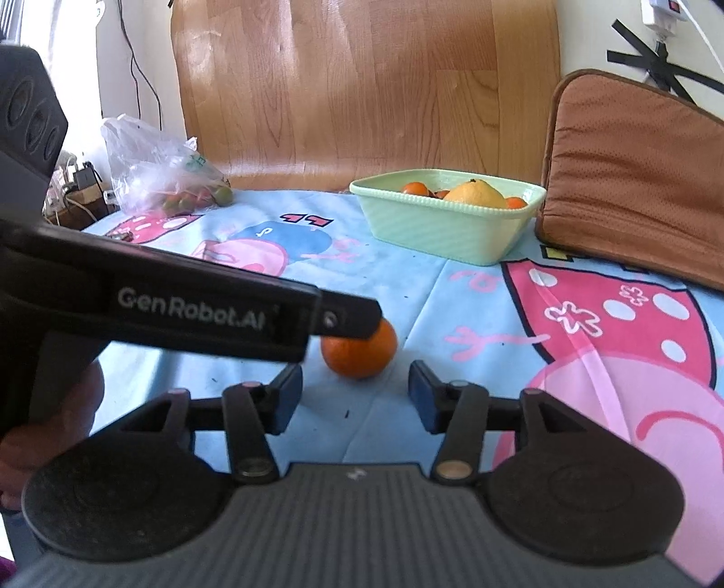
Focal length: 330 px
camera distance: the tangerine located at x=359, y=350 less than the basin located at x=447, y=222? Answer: yep
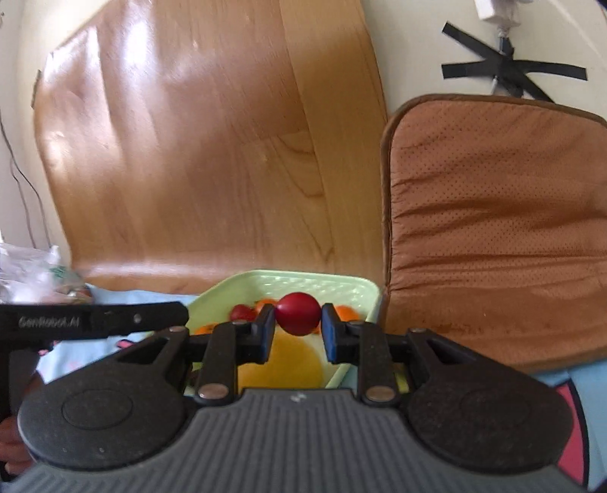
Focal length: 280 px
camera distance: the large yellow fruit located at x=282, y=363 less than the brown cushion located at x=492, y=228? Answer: yep
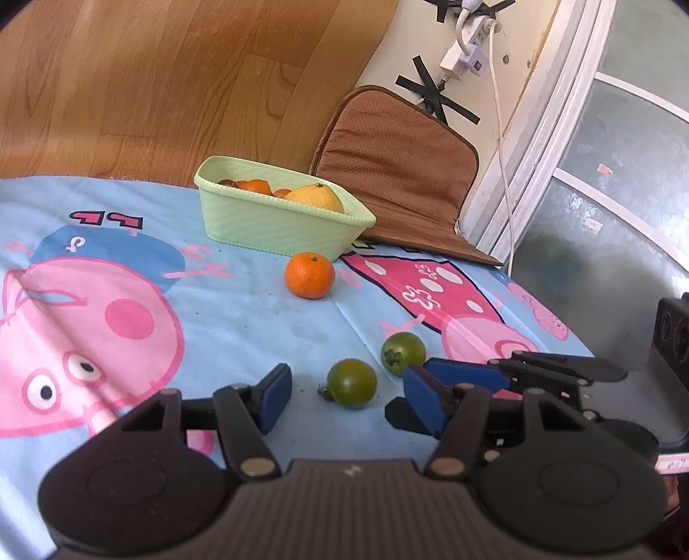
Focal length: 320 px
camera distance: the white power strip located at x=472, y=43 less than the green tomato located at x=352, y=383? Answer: nope
